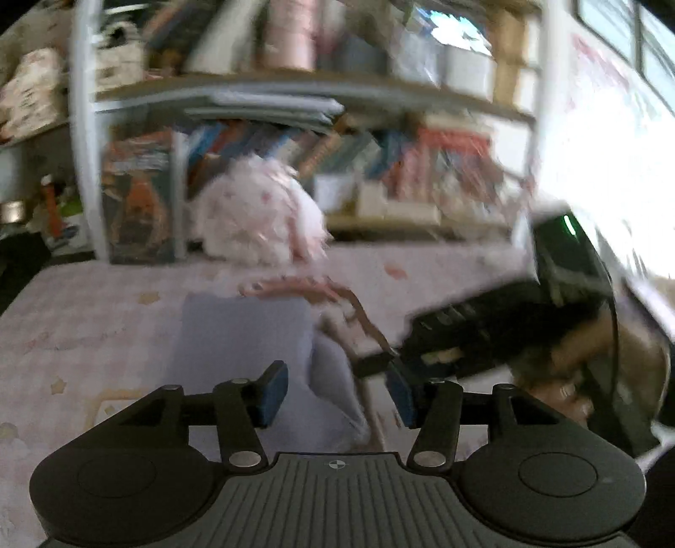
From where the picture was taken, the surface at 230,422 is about 7.3cm away.
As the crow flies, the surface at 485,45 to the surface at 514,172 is 31.5cm.
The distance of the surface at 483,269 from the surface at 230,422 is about 58.7cm.
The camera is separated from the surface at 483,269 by 56.6cm.
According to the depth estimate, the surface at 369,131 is 61.4cm from the camera.
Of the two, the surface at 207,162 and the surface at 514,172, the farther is the surface at 514,172.
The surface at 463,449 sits 25.2cm from the camera.
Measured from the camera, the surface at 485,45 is 45.5cm away.
